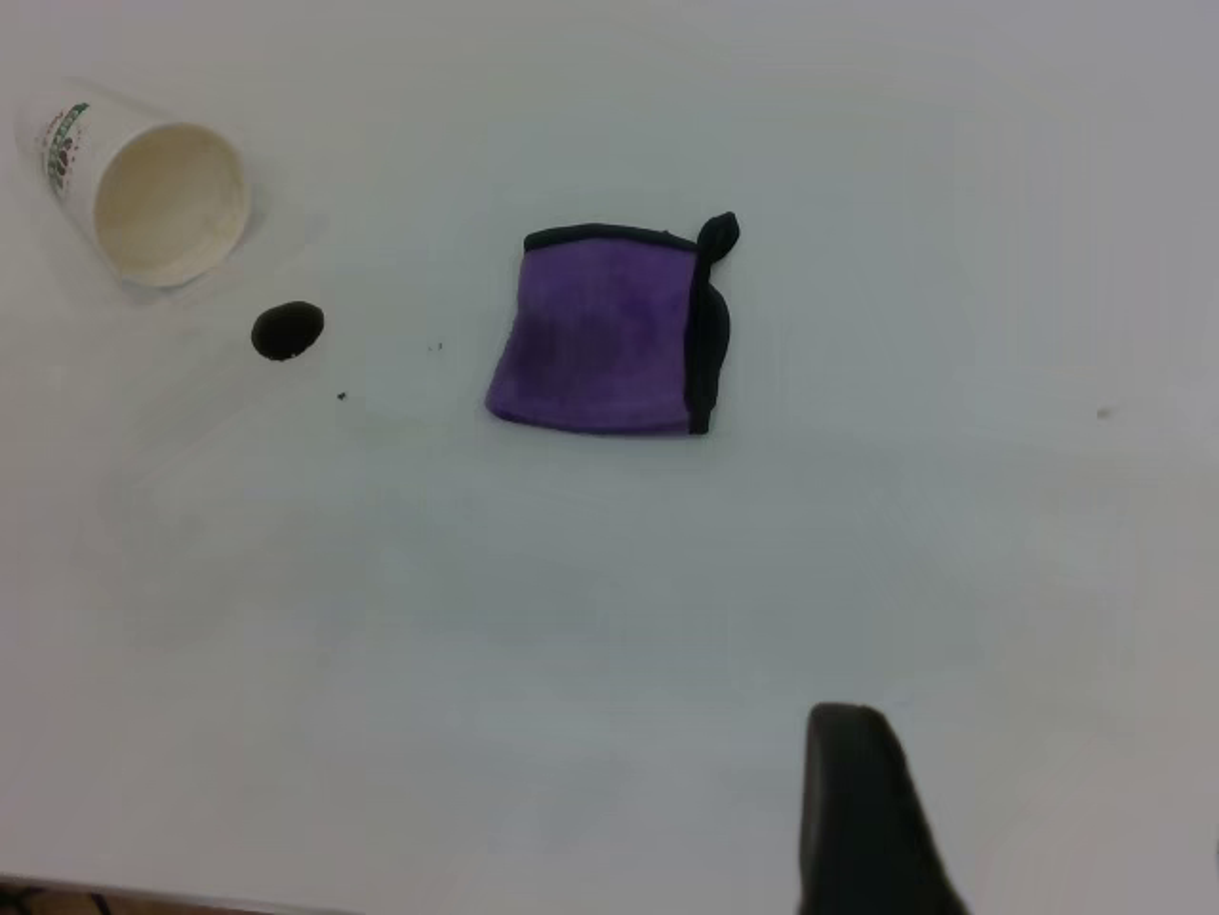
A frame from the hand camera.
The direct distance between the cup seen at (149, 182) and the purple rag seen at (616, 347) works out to 25 centimeters.
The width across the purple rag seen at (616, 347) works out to 11 centimeters.
